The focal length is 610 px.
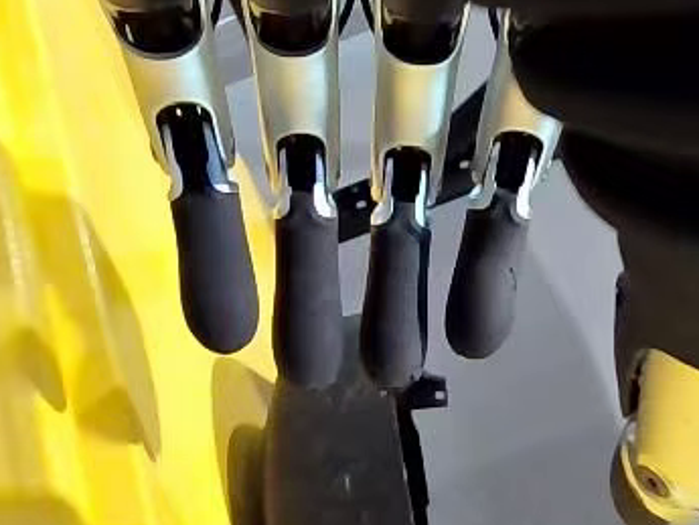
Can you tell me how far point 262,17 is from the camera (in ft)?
0.360

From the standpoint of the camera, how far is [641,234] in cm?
6.9

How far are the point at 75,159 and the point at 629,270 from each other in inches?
5.34

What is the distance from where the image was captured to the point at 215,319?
0.125 meters

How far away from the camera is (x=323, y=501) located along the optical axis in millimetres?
164

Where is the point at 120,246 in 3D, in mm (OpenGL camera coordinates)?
(-56, 4, -163)

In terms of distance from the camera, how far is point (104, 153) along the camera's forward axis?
6.99 inches

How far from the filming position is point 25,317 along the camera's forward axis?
0.418 ft

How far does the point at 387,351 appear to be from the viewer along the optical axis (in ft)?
0.419

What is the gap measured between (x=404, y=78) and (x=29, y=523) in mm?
101

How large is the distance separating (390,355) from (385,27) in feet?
0.210

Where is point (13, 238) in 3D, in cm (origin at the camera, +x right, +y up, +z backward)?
(-6.8, 0.5, -13.7)

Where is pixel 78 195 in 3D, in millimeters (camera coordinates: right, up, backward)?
(-63, 16, -155)

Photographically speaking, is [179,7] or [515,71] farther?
[179,7]

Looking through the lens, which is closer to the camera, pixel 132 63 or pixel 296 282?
pixel 132 63

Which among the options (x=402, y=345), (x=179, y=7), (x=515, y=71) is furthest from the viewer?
(x=402, y=345)

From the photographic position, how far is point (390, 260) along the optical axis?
12.9 centimetres

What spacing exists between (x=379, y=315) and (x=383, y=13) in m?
0.058

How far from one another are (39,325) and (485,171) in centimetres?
9.2

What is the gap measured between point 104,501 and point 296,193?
0.224 feet

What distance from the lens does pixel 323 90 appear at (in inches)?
4.94

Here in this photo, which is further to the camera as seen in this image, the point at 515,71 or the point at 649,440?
the point at 649,440

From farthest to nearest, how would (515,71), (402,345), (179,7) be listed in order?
(402,345) → (179,7) → (515,71)
